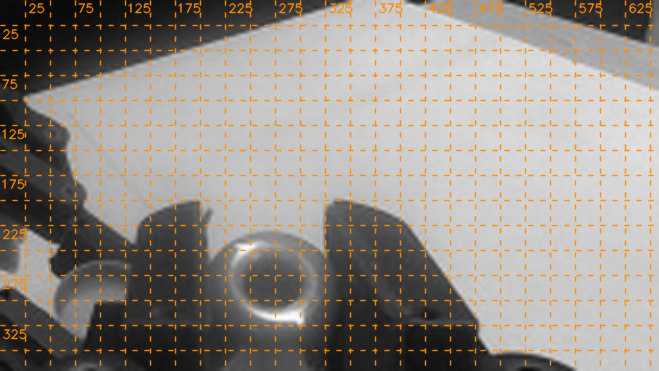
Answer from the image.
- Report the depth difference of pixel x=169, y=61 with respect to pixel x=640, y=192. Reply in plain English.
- Compared with pixel x=640, y=192, pixel x=169, y=61 is farther from the lens by 15.9 cm.
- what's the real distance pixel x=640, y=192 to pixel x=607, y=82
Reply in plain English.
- The distance from pixel x=640, y=192 to pixel x=607, y=82 is 12.3 cm.
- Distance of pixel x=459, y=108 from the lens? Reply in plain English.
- The estimated depth of pixel x=459, y=108 from the camera is 45.4 cm.
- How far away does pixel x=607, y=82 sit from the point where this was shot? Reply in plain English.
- The distance between the lens and pixel x=607, y=82 is 47.6 cm.
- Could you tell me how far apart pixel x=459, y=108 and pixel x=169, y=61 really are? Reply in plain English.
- Pixel x=459, y=108 and pixel x=169, y=61 sit about 21.5 cm from each other.
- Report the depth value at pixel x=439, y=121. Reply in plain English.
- The z-distance from the camera to pixel x=439, y=121 is 43.9 cm.
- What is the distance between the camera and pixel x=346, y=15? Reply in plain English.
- Measured from the camera, pixel x=346, y=15 is 59.3 cm away.
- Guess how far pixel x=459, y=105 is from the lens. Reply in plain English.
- The distance from the camera to pixel x=459, y=105 comes out to 45.7 cm.
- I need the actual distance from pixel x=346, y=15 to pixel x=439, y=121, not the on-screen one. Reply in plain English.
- The distance of pixel x=346, y=15 from pixel x=439, y=121 is about 18.9 cm.
